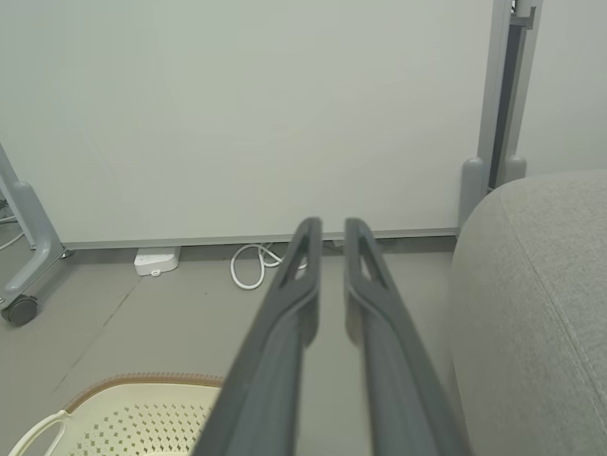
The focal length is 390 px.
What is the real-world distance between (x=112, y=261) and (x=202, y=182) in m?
0.377

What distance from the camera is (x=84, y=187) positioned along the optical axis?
86.6 centimetres

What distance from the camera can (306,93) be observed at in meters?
0.692

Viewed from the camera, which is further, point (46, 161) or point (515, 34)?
point (46, 161)

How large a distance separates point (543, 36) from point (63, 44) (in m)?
0.827

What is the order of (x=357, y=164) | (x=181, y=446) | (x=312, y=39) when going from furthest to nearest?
(x=357, y=164) → (x=312, y=39) → (x=181, y=446)

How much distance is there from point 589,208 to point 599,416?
21.1cm

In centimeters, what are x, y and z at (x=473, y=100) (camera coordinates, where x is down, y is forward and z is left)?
(-22.7, 66.0, -30.1)

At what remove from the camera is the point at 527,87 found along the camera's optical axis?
63.4cm

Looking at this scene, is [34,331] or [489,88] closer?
[489,88]

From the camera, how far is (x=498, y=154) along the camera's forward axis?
72.0 cm

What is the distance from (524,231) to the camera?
0.363 metres

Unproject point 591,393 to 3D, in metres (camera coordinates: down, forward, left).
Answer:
(0.103, 0.226, -0.178)

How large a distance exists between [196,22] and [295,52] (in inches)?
6.79

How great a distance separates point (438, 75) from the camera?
2.110 feet

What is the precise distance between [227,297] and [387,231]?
369 millimetres

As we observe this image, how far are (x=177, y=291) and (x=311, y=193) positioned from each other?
368mm

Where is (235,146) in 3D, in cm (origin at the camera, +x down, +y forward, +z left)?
(-16.1, 76.6, 13.4)

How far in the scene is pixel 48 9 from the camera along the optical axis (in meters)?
0.668

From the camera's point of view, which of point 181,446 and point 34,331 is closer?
point 181,446

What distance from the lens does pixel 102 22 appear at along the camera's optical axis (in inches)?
26.37

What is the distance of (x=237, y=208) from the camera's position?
2.782 feet

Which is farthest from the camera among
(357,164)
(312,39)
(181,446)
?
(357,164)
